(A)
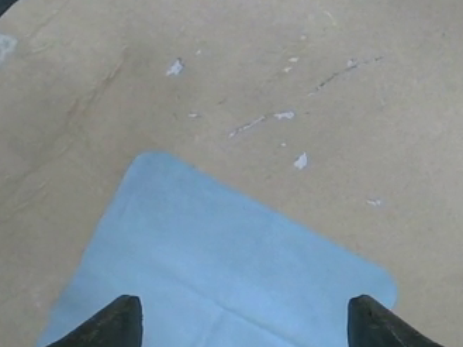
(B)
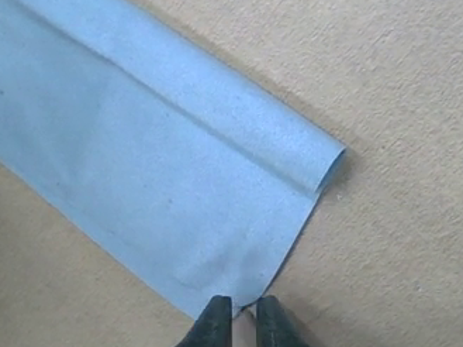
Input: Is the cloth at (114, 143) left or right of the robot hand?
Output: left
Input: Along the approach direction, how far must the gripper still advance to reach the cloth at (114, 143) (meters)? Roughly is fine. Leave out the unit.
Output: 0.04
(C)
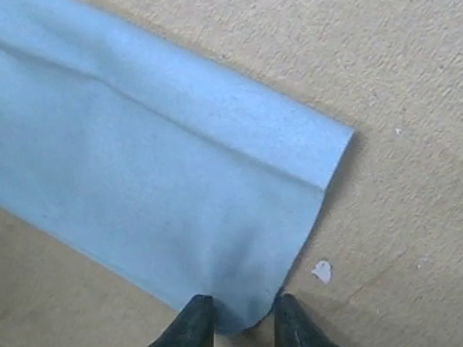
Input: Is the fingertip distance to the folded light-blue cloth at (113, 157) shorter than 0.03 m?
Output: no
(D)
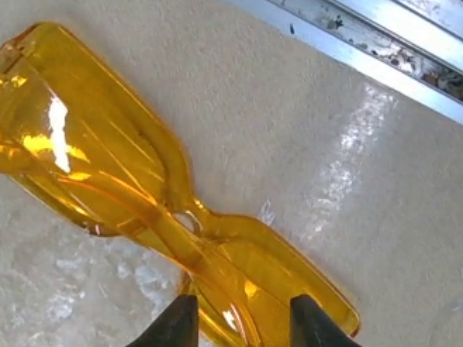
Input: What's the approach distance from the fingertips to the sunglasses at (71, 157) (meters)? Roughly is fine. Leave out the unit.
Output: 0.04
